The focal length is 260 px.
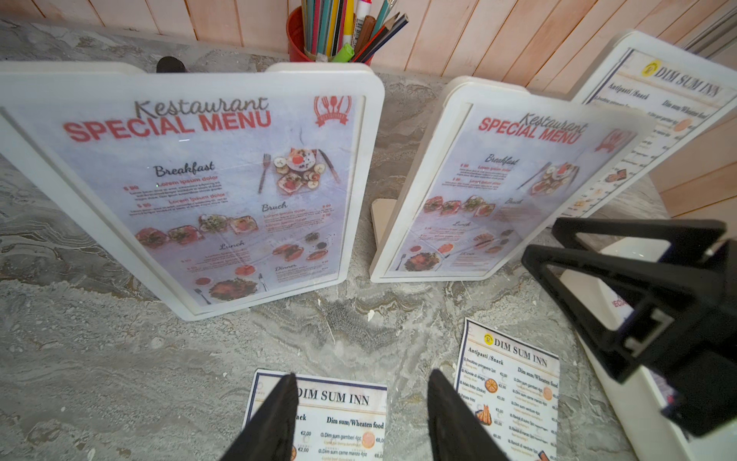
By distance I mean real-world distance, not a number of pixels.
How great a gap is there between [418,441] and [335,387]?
0.334 feet

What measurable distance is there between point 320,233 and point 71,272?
25.2 centimetres

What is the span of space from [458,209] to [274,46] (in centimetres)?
38.6

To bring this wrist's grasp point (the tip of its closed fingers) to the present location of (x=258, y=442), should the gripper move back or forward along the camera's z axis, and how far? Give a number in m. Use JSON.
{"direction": "back", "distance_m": 0.032}

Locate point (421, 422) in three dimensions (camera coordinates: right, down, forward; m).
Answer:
(0.064, 0.187, 0.277)

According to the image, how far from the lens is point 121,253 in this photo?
0.16 m

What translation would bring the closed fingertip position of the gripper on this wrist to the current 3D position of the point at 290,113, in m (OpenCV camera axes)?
(-0.036, -0.109, 0.036)

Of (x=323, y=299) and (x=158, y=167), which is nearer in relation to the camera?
(x=158, y=167)

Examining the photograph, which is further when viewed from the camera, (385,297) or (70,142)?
(385,297)

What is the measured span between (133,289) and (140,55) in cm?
29.4

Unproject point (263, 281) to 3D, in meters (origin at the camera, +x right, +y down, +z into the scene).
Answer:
(-0.093, 0.040, 0.243)

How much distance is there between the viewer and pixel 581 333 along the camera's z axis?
0.15m

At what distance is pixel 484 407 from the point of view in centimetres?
29.7

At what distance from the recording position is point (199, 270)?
0.659ft

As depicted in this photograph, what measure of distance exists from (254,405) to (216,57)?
16.38 inches

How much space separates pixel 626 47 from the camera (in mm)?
215

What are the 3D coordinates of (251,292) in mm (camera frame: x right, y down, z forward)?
(-108, 52, 252)

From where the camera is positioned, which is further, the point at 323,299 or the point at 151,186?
the point at 323,299

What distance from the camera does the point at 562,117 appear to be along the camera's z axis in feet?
0.54

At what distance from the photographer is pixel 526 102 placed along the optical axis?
0.497 ft

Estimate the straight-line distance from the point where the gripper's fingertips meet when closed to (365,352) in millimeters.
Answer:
204

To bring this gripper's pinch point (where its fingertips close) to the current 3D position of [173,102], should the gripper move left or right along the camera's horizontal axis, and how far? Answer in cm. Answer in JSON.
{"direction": "left", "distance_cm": 8.1}

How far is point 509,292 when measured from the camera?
1.163 ft

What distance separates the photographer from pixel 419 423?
277mm

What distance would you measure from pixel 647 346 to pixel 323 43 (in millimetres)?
338

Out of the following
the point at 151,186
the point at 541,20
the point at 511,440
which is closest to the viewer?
the point at 151,186

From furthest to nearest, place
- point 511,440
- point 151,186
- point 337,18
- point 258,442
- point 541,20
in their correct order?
point 541,20 → point 511,440 → point 337,18 → point 151,186 → point 258,442
